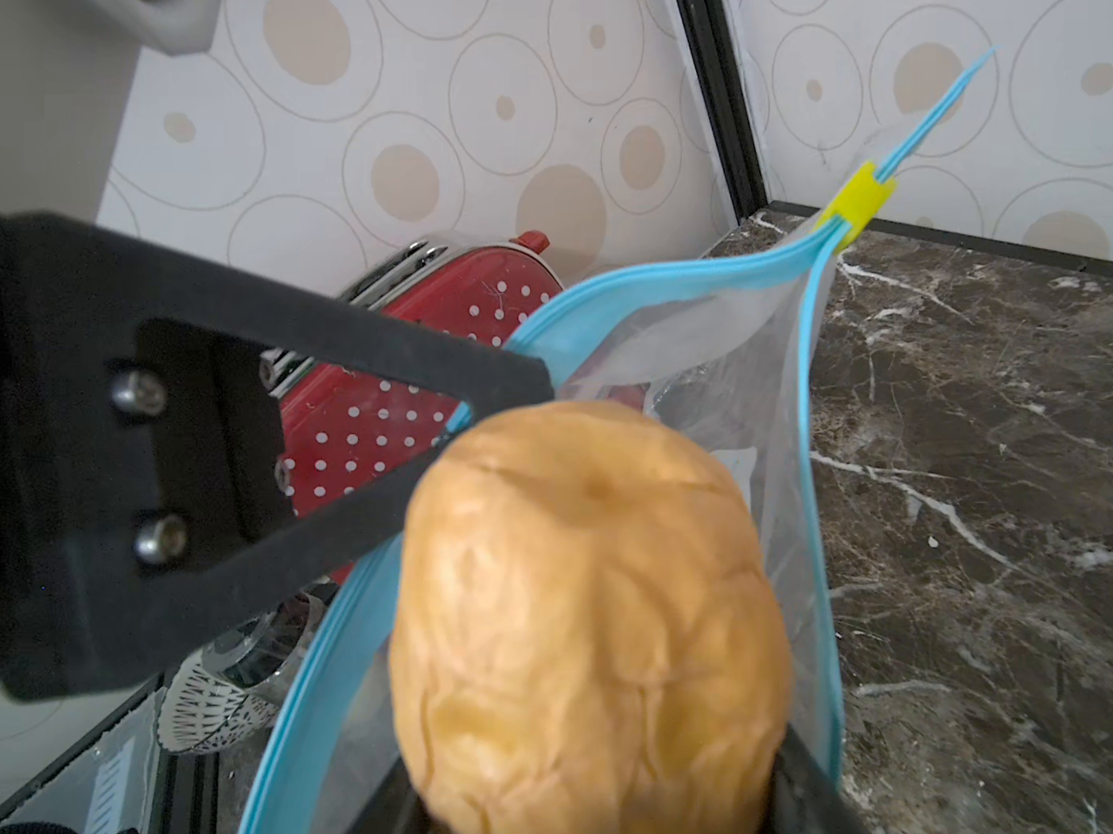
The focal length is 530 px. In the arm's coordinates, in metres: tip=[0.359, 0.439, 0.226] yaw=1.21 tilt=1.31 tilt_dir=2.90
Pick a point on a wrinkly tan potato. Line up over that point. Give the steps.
Wrinkly tan potato: pixel (585, 630)
Going straight down, the gripper lands at: (606, 746)
Error right in the picture ~ 0.016 m (as if seen from straight overhead; perspective puts the point's pixel left of the landing spot)
Error up in the picture ~ -0.003 m
Picture right, in the arm's axes = (cos(yaw), sin(yaw)) = (cos(1.21), sin(1.21)) = (0.353, 0.936)
Picture up, in the arm's axes = (-sin(yaw), cos(yaw)) = (-0.936, 0.353)
Move = error right * picture right + error up * picture up = 0.016 * (0.353, 0.936) + (-0.003) * (-0.936, 0.353) = (0.008, 0.014) m
Target = tip + move = (0.359, 0.439) + (0.008, 0.014) = (0.367, 0.453) m
Distance to move = sqrt(0.008**2 + 0.014**2) = 0.016 m
Lined up before moving (within 0.02 m)? 0.016 < 0.02, so yes
